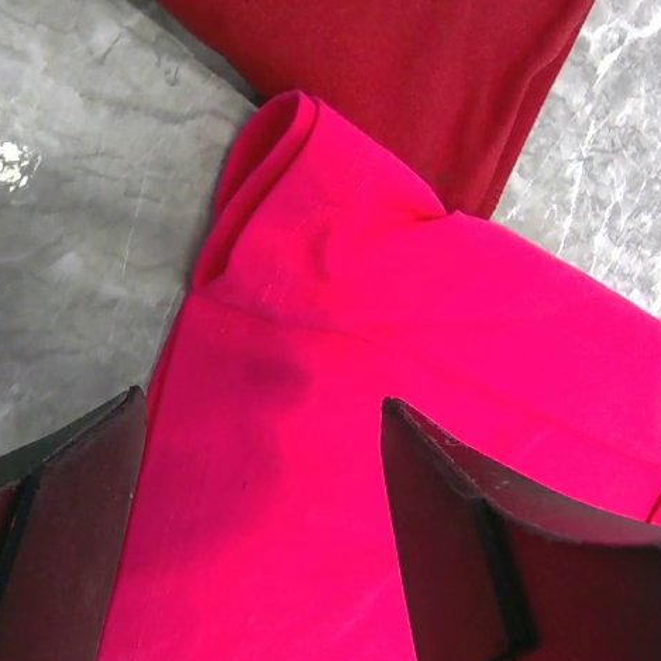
Query: Are the gripper fingertips closer than 8.9 centimeters to the cloth near <344, 295>?
A. Yes
B. No
Result: A.
